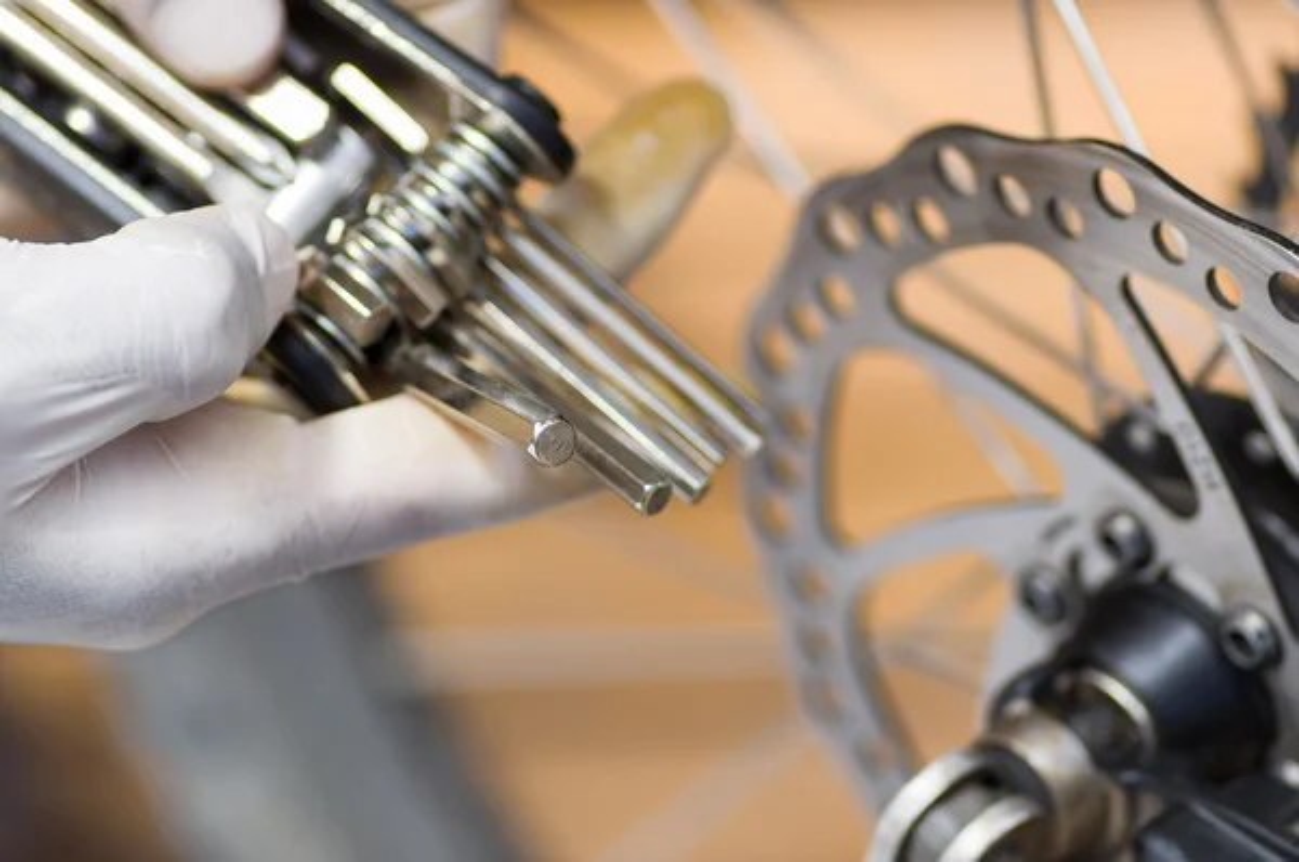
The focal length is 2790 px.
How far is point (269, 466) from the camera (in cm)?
37.9
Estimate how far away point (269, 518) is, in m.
0.38
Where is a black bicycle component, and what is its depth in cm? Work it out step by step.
Location: (1155, 687)
Endpoints: (1061, 648), (1274, 739)
Size in the image = √((1274 - 1061)² + (739 - 648)²) = 232 px
True size ≈ 3.2 cm
Distance from the camera = focal length × true size / size in the image = 2790 × 3.2 / 232 = 38.5 cm
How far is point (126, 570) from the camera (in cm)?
37.7
